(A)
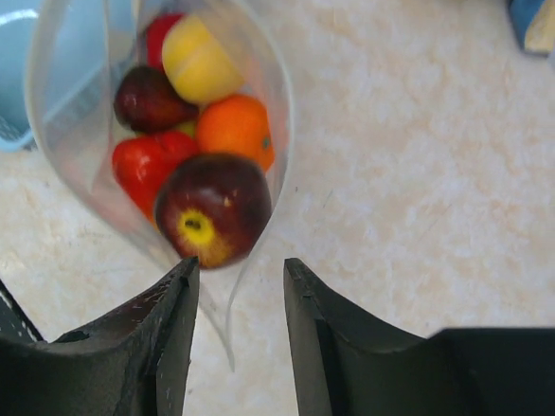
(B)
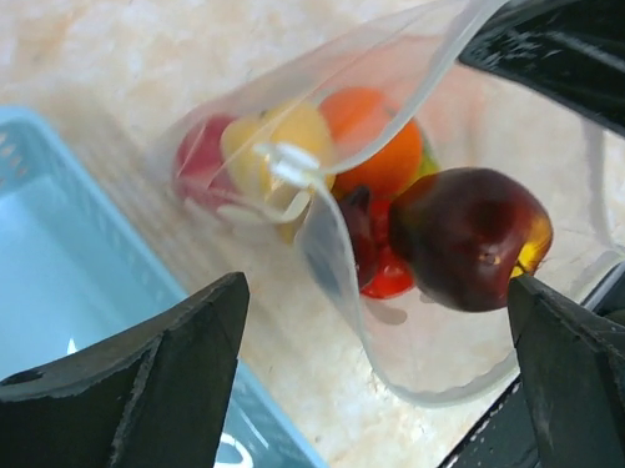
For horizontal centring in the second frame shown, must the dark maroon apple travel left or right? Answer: left
